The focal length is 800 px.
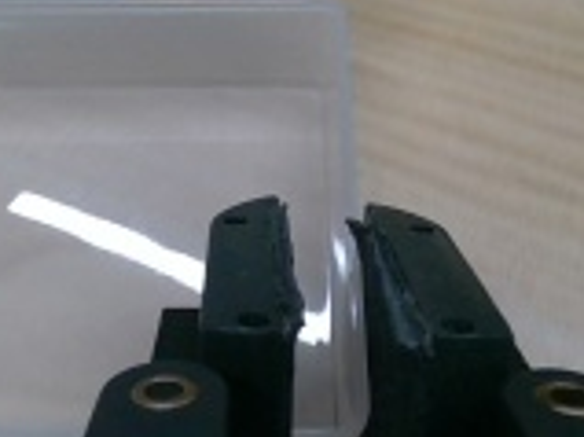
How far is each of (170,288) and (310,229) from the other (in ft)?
0.07

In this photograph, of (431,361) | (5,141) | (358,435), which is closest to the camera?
(431,361)

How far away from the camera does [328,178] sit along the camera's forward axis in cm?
12.2

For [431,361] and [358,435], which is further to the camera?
[358,435]

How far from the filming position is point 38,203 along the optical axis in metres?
0.12

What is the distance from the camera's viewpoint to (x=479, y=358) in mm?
74

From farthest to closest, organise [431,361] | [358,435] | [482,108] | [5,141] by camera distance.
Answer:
[482,108]
[5,141]
[358,435]
[431,361]

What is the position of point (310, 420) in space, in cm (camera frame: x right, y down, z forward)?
(0.2, 2.4, 9.6)

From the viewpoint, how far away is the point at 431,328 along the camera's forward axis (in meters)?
0.07

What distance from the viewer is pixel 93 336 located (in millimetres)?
101

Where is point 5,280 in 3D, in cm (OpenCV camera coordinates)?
(-3.9, 0.9, 10.7)

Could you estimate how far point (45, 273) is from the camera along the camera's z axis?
108 mm

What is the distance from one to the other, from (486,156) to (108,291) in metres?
0.07

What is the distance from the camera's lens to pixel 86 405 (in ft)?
0.31

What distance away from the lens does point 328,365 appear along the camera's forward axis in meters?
0.10

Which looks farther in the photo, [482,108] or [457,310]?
[482,108]

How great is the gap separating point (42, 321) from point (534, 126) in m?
0.09

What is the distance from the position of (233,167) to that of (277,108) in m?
0.01

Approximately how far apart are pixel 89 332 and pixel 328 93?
59mm

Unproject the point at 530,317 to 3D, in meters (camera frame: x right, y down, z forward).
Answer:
(0.037, 0.015, 0.125)

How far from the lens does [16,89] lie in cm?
13.4

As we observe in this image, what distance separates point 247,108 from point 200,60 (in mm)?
14
